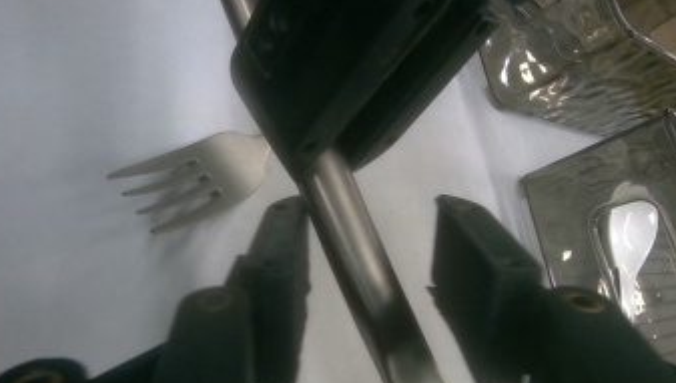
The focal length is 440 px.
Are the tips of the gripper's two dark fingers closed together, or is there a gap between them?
There is a gap between them
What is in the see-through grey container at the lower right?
A white spoon
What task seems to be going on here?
Sorting or picking up cutlery
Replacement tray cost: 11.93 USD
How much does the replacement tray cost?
The replacement tray costs 11.93 USD.
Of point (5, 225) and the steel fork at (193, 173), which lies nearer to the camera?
point (5, 225)
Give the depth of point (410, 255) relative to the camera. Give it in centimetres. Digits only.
18.2
